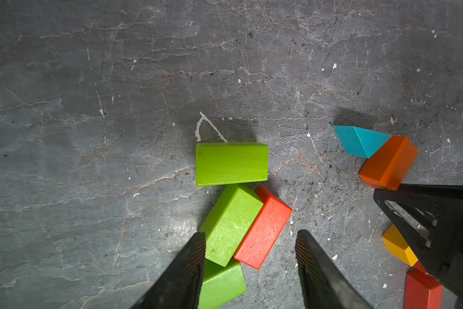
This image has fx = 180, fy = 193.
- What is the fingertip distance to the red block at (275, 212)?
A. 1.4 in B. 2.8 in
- B
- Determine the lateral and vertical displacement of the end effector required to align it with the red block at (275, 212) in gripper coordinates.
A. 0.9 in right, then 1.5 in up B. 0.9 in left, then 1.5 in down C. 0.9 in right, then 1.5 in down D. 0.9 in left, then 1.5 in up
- C
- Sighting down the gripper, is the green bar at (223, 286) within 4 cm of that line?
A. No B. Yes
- A
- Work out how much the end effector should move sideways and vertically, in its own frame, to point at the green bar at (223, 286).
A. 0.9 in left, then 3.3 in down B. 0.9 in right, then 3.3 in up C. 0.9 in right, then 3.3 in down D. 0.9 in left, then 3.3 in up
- A
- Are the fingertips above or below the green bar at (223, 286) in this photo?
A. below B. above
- B
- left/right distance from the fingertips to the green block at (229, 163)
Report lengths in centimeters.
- 1.8 cm left
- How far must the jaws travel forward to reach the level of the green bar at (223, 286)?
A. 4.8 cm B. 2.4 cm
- B
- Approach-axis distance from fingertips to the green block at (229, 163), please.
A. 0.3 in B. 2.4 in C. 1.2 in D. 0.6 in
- B
